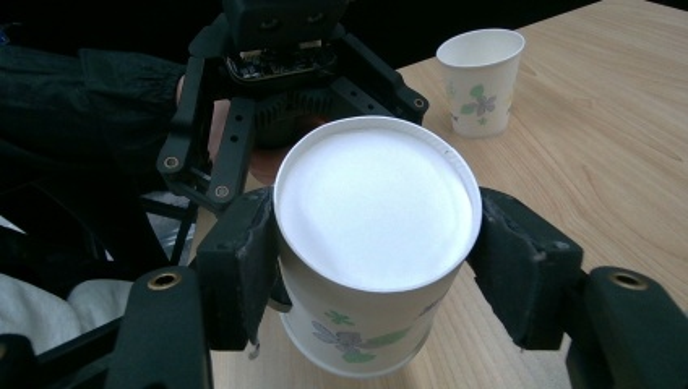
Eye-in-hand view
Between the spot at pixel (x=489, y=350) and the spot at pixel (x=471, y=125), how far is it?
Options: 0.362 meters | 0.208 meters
0.208 meters
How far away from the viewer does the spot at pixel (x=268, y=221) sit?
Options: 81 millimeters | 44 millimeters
81 millimeters
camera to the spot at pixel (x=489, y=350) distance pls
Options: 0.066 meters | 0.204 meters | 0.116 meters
0.204 meters
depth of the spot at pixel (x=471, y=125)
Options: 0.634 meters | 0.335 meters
0.335 meters
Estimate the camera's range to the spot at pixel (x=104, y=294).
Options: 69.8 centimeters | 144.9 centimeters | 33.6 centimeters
33.6 centimeters
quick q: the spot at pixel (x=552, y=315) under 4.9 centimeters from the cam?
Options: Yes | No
No
